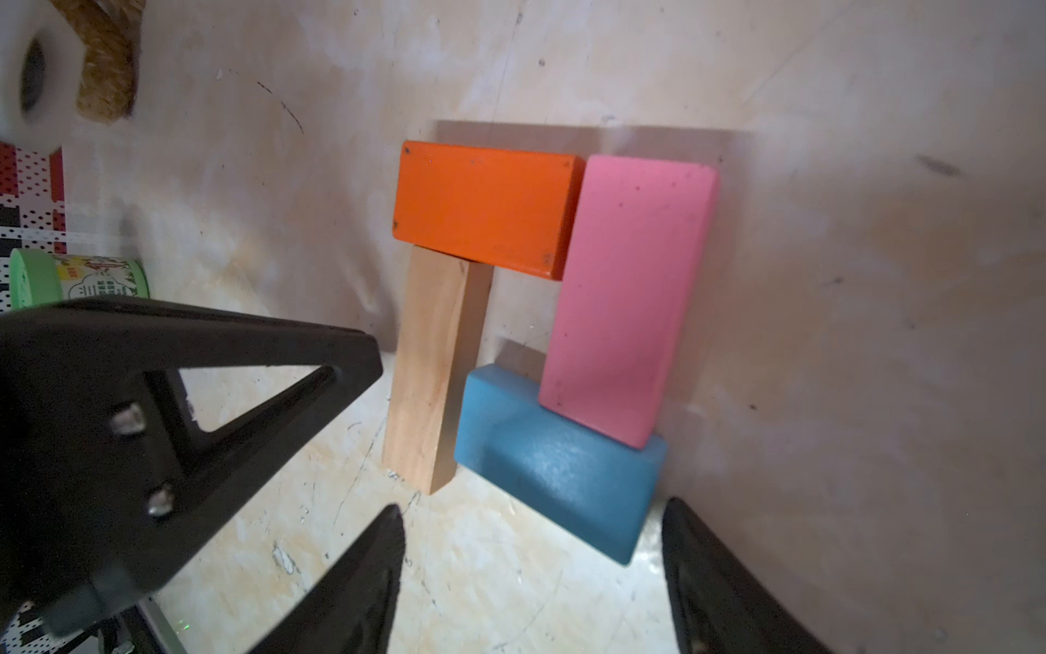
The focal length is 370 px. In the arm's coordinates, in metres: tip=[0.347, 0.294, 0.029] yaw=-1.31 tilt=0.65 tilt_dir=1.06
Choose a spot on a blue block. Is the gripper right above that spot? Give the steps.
Blue block: at (572, 473)
Going straight down, the gripper lands at: (539, 517)
Gap right in the picture: about 0.010 m
Gap up in the picture: about 0.014 m
Picture right, in the arm's axes = (cos(yaw), sin(yaw)) = (cos(-1.31), sin(-1.31)) = (0.258, -0.966)
Picture up, in the arm's axes = (-sin(yaw), cos(yaw)) = (0.966, 0.258)
Move = gap right * picture right + gap up * picture up = 0.010 * (0.258, -0.966) + 0.014 * (0.966, 0.258) = (0.016, -0.006) m
Target = tip + move = (0.347, 0.294) + (0.016, -0.006) = (0.363, 0.288) m
Length of the move = sqrt(0.016^2 + (-0.006)^2) = 0.017 m
Lined up (within 0.02 m)? 0.017 < 0.02, so yes
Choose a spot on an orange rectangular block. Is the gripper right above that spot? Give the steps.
Orange rectangular block: at (485, 205)
Going straight down, the gripper lands at: (539, 517)
Gap right in the picture: about -0.015 m
Gap up in the picture: about 0.080 m
Picture right, in the arm's axes = (cos(yaw), sin(yaw)) = (cos(-1.31), sin(-1.31)) = (0.258, -0.966)
Picture up, in the arm's axes = (-sin(yaw), cos(yaw)) = (0.966, 0.258)
Move = gap right * picture right + gap up * picture up = -0.015 * (0.258, -0.966) + 0.080 * (0.966, 0.258) = (0.073, 0.035) m
Target = tip + move = (0.347, 0.294) + (0.073, 0.035) = (0.420, 0.329) m
Length of the move = sqrt(0.073^2 + 0.035^2) = 0.081 m
Lined up (within 0.02 m)? 0.081 >= 0.02, so no
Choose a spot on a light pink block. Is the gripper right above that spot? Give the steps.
Light pink block: at (648, 203)
Going straight down, the gripper lands at: (539, 517)
Gap right in the picture: about 0.028 m
Gap up in the picture: about 0.075 m
Picture right, in the arm's axes = (cos(yaw), sin(yaw)) = (cos(-1.31), sin(-1.31)) = (0.258, -0.966)
Picture up, in the arm's axes = (-sin(yaw), cos(yaw)) = (0.966, 0.258)
Move = gap right * picture right + gap up * picture up = 0.028 * (0.258, -0.966) + 0.075 * (0.966, 0.258) = (0.080, -0.008) m
Target = tip + move = (0.347, 0.294) + (0.080, -0.008) = (0.427, 0.286) m
Length of the move = sqrt(0.080^2 + (-0.008)^2) = 0.080 m
Lined up (within 0.02 m)? 0.080 >= 0.02, so no
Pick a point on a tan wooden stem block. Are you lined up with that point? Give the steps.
Tan wooden stem block: at (448, 282)
Going straight down, the gripper lands at: (539, 517)
Gap right in the picture: about -0.031 m
Gap up in the picture: about 0.061 m
Picture right, in the arm's axes = (cos(yaw), sin(yaw)) = (cos(-1.31), sin(-1.31)) = (0.258, -0.966)
Picture up, in the arm's axes = (-sin(yaw), cos(yaw)) = (0.966, 0.258)
Move = gap right * picture right + gap up * picture up = -0.031 * (0.258, -0.966) + 0.061 * (0.966, 0.258) = (0.051, 0.046) m
Target = tip + move = (0.347, 0.294) + (0.051, 0.046) = (0.398, 0.340) m
Length of the move = sqrt(0.051^2 + 0.046^2) = 0.069 m
Lined up (within 0.02 m)? 0.069 >= 0.02, so no
